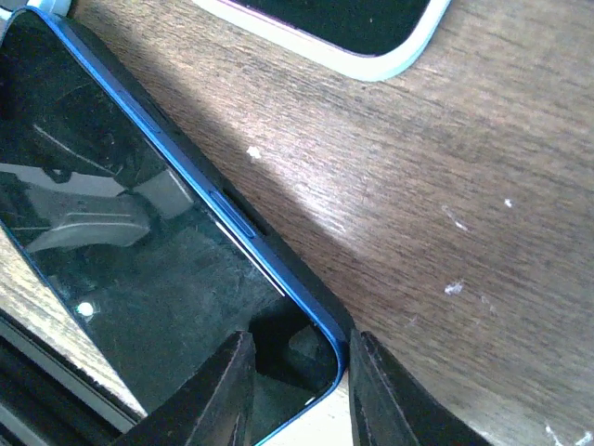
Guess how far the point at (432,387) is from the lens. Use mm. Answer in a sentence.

Along the camera's viewing axis, the point at (432,387) is 102 millimeters out.

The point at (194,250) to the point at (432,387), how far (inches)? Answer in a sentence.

The vector from the point at (194,250) to the point at (432,387) has a length of 3.1 inches.

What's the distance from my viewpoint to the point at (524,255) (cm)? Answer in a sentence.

The estimated depth of the point at (524,255) from the camera is 9.1 centimeters.

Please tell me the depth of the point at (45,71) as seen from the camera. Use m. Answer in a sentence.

The distance from the camera to the point at (45,71) is 0.113 meters.

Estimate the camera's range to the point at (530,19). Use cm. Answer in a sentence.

The camera sees the point at (530,19) at a depth of 8.4 centimeters.

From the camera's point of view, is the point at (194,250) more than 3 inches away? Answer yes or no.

Yes.

